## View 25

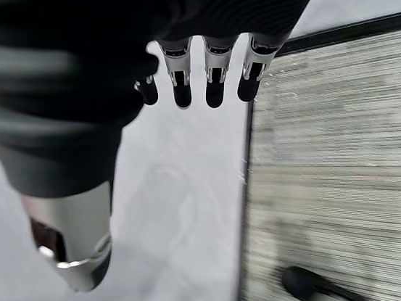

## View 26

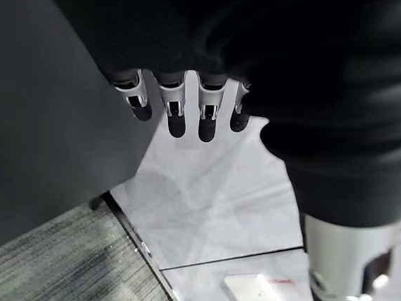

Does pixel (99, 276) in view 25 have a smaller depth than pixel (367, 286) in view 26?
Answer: nope
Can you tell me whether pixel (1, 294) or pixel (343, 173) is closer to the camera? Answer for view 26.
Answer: pixel (343, 173)
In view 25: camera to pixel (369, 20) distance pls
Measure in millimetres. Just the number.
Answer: 573
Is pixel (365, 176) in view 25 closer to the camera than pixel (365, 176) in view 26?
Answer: nope
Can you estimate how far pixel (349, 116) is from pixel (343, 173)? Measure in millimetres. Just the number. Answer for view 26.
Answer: 18
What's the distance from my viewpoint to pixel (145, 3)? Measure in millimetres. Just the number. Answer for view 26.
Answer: 55
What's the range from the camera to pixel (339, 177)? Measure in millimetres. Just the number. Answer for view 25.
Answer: 563
